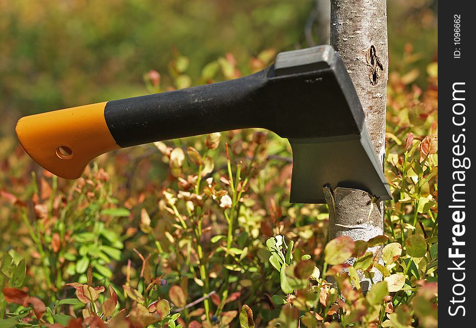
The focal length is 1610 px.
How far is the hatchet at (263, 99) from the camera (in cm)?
99.8
